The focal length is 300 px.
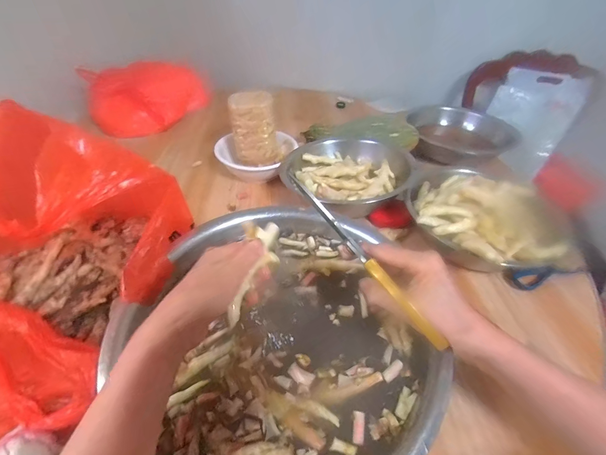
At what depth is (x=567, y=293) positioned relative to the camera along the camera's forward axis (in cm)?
50.9

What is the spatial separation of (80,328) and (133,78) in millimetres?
685

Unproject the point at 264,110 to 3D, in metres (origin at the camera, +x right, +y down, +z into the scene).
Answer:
(-0.082, -0.252, 0.652)

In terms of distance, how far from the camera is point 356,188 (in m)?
0.634

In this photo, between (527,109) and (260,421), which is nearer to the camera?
(260,421)

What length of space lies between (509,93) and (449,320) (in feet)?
3.320

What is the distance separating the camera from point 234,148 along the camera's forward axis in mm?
703

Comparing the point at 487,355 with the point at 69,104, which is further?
the point at 69,104

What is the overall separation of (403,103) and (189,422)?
127.1cm

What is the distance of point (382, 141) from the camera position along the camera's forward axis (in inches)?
28.82

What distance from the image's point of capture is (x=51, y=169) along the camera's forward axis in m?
0.273

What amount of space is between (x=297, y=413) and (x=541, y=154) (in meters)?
1.111

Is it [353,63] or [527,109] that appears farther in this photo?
[353,63]

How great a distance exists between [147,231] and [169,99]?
2.205ft

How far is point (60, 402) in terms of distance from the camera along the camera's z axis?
32.2cm

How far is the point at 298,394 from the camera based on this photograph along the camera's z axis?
1.032 feet

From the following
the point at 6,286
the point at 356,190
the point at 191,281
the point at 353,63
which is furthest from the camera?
the point at 353,63

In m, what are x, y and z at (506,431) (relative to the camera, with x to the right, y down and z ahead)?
(0.242, 0.242, 0.359)

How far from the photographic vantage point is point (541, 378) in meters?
0.282

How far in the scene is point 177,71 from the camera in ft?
3.046

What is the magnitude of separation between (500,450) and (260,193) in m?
0.578

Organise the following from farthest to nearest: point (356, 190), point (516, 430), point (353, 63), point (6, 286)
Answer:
1. point (353, 63)
2. point (356, 190)
3. point (6, 286)
4. point (516, 430)

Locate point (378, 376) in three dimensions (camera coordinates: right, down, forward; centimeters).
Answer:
(8.1, 15.9, 32.3)
